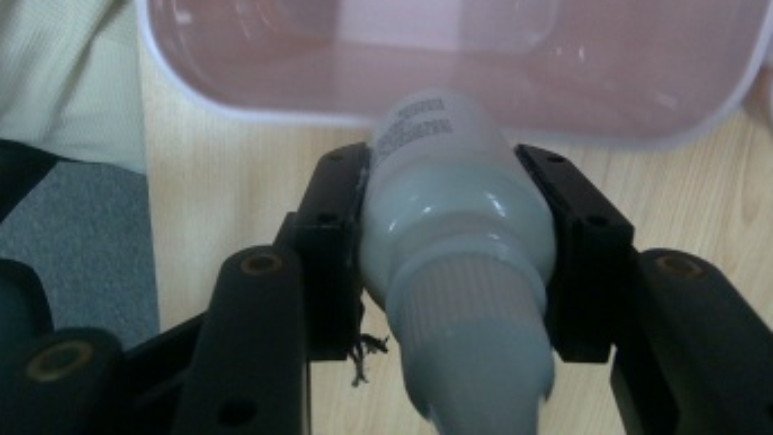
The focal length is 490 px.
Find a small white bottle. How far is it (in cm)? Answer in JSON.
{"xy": [456, 249], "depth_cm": 6.9}
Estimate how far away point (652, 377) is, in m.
0.067
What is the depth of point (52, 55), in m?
0.269
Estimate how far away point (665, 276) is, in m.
0.069
